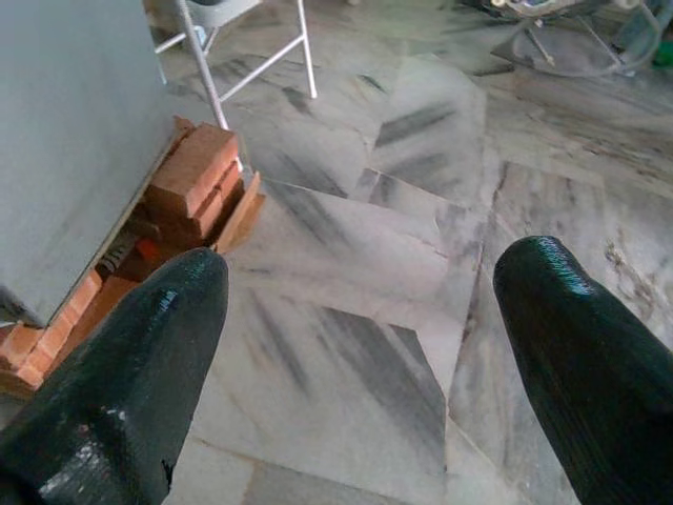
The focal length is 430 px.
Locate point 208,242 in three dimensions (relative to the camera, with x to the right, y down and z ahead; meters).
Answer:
(-0.275, -0.012, 0.932)

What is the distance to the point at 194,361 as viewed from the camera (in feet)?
0.258

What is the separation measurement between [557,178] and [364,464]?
99.6 cm

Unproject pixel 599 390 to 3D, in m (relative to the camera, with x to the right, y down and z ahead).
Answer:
(0.041, 0.022, 0.065)

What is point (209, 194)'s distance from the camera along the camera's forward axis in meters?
0.898

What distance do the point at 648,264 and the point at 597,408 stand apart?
1.303m

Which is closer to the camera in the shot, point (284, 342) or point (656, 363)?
point (656, 363)

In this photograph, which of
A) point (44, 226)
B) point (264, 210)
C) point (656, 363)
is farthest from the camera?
point (264, 210)

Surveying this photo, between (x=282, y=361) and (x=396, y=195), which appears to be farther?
(x=396, y=195)

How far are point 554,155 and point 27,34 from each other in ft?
4.417

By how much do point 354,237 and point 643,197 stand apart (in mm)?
910

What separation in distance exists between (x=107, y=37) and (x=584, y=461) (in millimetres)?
737

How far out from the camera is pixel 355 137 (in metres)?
1.274

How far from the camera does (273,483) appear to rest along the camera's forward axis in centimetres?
72.7

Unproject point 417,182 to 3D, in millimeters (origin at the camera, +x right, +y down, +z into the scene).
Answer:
(230, -182, 1189)

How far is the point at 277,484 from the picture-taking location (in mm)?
727

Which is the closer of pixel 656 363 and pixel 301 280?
pixel 656 363

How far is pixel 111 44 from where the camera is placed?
62.3cm

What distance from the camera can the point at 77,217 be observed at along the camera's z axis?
0.621 meters

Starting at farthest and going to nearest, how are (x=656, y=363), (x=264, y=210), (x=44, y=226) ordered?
(x=264, y=210)
(x=44, y=226)
(x=656, y=363)

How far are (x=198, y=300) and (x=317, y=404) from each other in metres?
0.784

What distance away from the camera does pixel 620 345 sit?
2.52 inches

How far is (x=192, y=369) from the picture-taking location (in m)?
0.078
